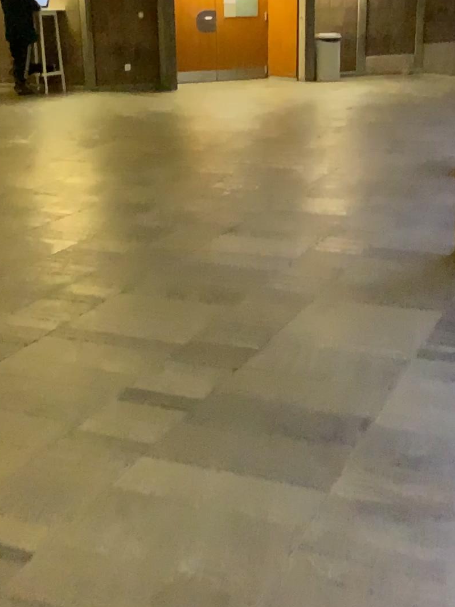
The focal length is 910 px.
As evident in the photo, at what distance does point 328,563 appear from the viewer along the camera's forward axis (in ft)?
7.44

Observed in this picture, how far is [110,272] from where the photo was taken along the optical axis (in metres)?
4.57

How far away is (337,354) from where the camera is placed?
3.55 m

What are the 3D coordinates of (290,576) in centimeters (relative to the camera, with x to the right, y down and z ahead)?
(15, 66, 222)

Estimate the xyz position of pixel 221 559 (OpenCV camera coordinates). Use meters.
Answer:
(-0.01, 0.64, 2.30)

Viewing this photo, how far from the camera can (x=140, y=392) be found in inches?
128

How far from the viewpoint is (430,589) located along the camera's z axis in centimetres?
216

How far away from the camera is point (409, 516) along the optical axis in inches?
96.9

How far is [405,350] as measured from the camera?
3.59 metres

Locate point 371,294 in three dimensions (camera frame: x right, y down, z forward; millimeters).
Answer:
(672, -43, 4233)

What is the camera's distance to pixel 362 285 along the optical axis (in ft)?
14.3

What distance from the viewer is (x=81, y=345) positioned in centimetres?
367
